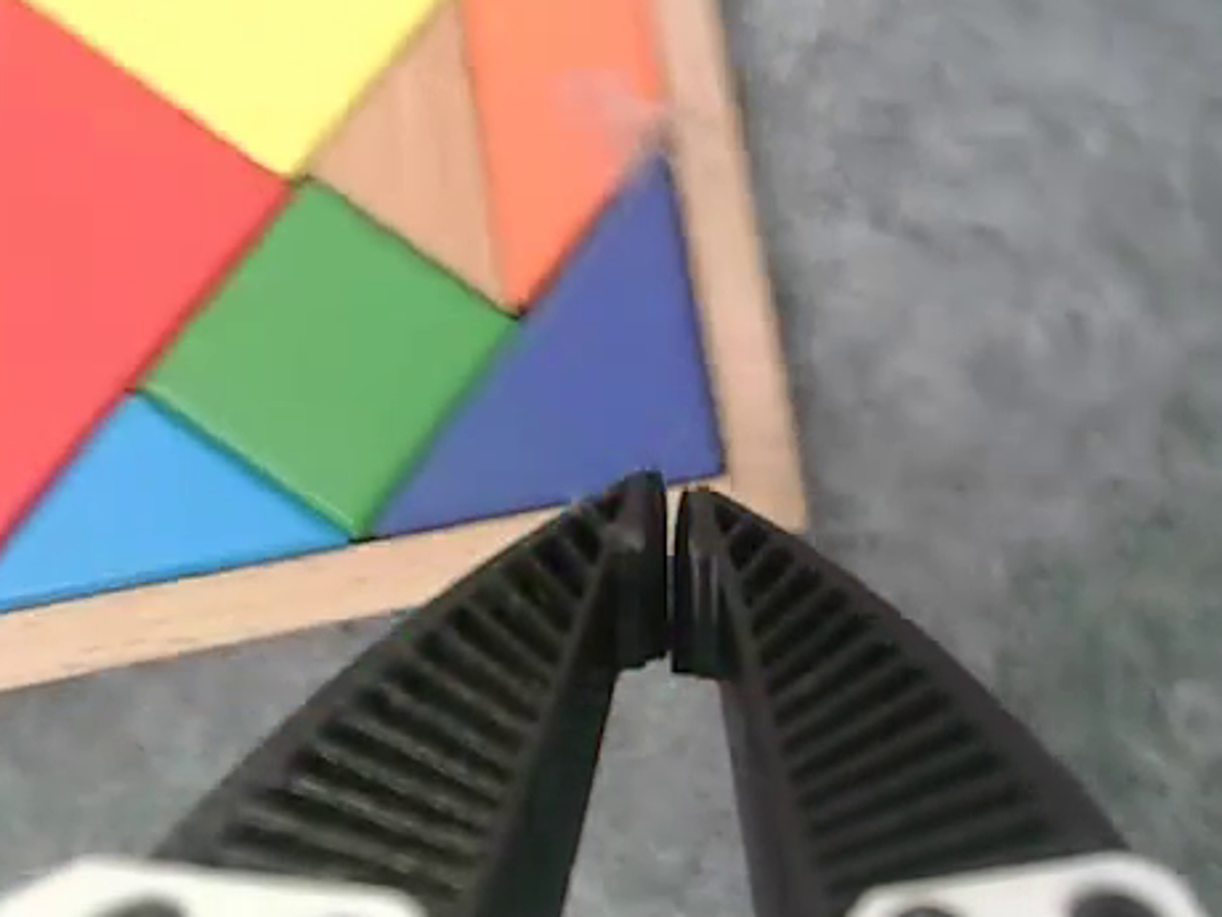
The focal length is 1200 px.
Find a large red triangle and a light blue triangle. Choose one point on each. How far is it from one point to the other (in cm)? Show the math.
Large red triangle: pixel (27, 216), depth ≈ 16.6 cm
Light blue triangle: pixel (150, 511), depth ≈ 16.0 cm
Difference across the image ≈ 4.4 cm
Depth difference = 16.6 - 16.0 = 0.6 cm
Distance = sqrt(difference across the image^2 + depth difference^2) = sqrt(4.4^2 + 0.6^2) = 4.4 cm
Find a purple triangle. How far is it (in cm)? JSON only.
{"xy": [585, 362], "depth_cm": 17.3}
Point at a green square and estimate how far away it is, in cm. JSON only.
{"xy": [336, 352], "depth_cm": 16.7}
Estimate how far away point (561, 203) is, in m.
0.176
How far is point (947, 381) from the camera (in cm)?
18.5
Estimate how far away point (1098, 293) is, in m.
0.190
